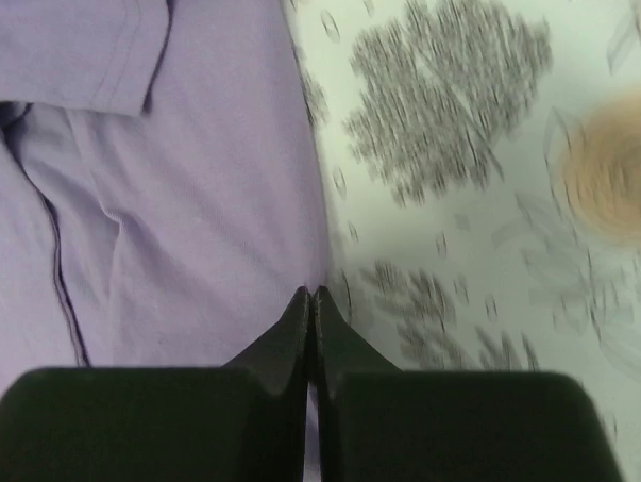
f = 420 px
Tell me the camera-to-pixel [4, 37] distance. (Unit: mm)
176 millimetres
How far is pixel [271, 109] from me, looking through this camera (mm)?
144 millimetres
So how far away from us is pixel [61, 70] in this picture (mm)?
170 millimetres
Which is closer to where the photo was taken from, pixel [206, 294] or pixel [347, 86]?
pixel [347, 86]
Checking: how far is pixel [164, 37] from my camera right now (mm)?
155 millimetres
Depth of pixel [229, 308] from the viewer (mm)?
165 millimetres
